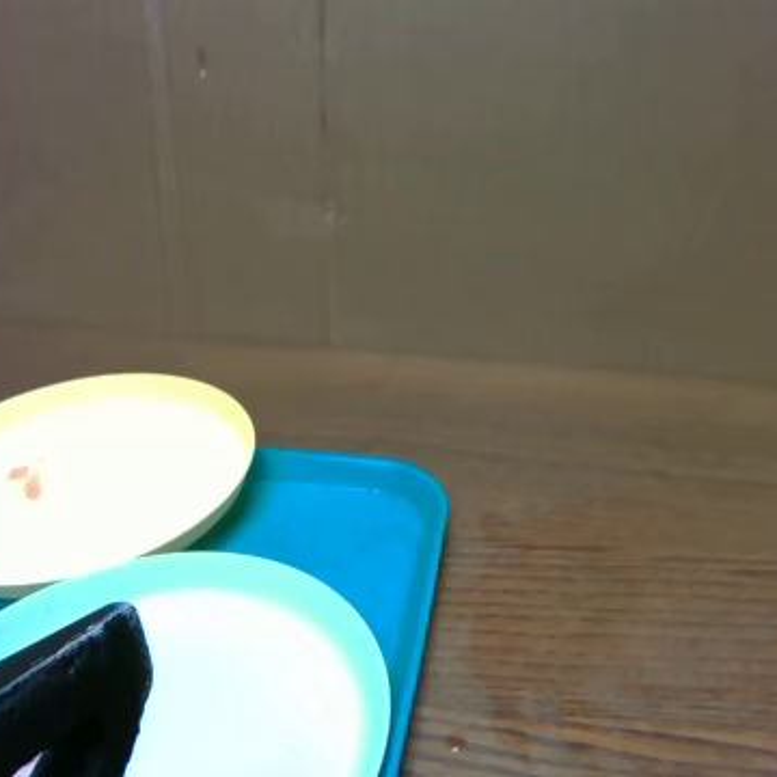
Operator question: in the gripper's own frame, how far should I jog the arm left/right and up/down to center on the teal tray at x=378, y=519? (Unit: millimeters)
Aligning the claw with the teal tray at x=378, y=519 in the gripper's own frame takes 61 mm left and 170 mm down.
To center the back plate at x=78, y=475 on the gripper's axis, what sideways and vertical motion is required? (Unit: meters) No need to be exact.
Move the gripper 0.24 m left and 0.15 m down.
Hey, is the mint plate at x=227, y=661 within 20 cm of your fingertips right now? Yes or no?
No
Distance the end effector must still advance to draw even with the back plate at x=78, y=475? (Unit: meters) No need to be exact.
Approximately 0.28 m.
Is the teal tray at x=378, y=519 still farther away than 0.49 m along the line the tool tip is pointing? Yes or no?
No
